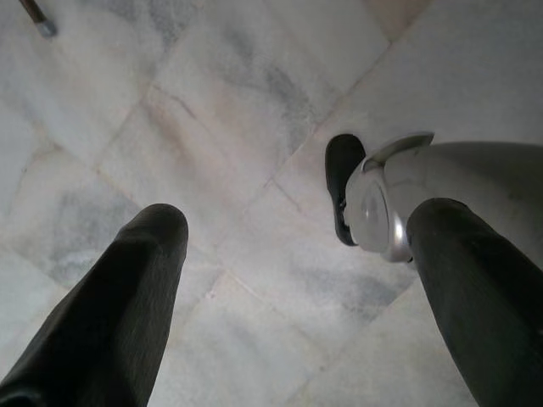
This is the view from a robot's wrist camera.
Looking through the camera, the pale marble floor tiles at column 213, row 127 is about 59.0 centimetres away.
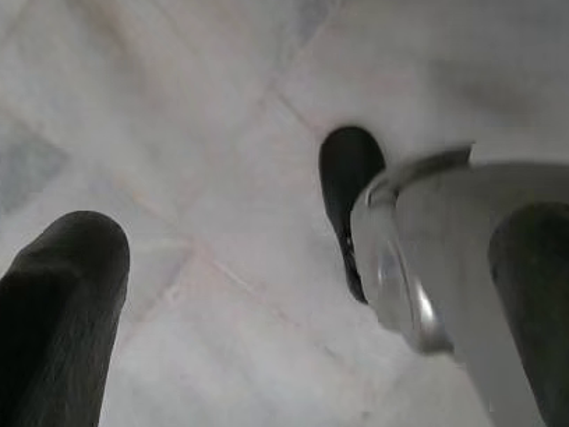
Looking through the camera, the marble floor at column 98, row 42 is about 58.9 centimetres away.
